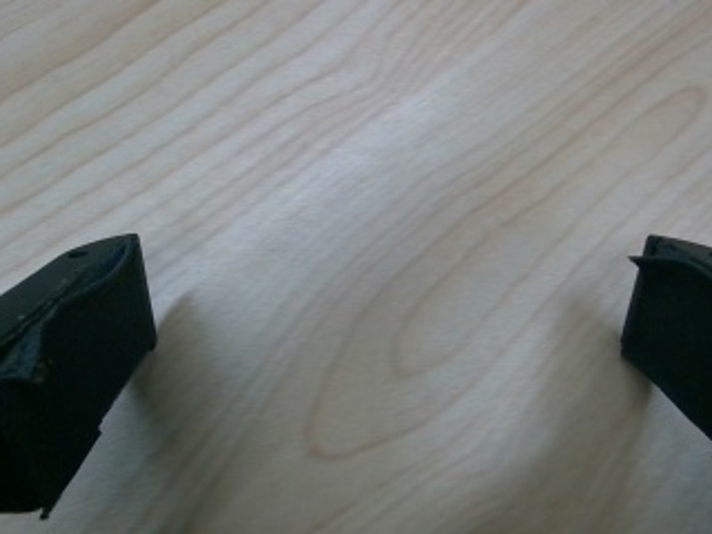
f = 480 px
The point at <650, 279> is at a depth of 8.0cm.
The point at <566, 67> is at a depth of 12.6cm.
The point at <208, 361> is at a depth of 9.6cm.
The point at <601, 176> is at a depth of 11.3cm.
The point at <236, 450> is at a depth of 8.9cm.
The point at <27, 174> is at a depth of 11.2cm.
